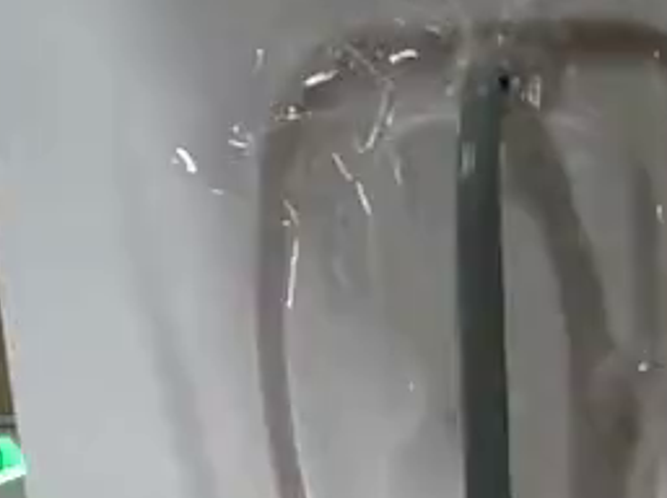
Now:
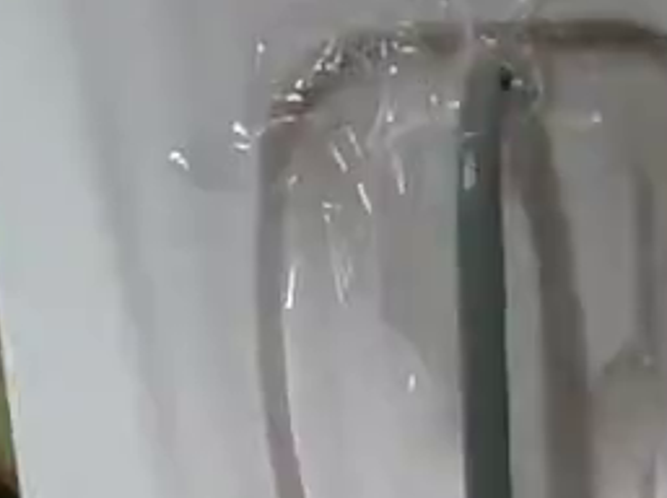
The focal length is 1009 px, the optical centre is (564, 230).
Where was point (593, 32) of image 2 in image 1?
moved
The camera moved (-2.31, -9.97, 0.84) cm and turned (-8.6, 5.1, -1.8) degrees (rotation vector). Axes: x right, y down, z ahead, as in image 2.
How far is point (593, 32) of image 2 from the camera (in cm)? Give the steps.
Same point in image 1: it moved, so can't triangulate
Depth ~ 17.8 cm
